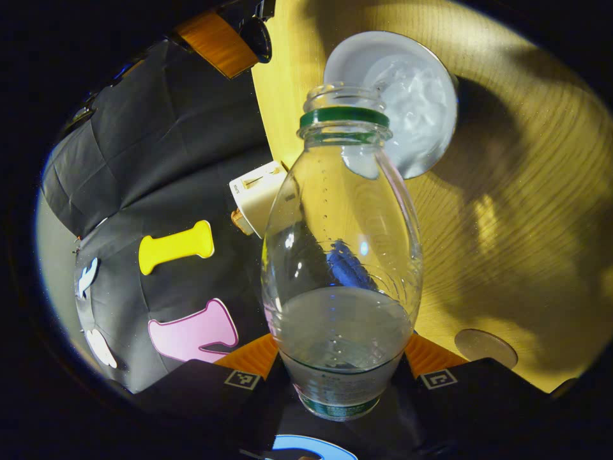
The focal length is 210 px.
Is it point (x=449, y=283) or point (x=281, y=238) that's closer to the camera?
Point (x=281, y=238)
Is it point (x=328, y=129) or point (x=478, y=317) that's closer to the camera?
Point (x=328, y=129)
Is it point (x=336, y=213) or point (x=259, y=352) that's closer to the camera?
Point (x=336, y=213)
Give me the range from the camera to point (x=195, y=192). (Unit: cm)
Approximately 58.4 centimetres
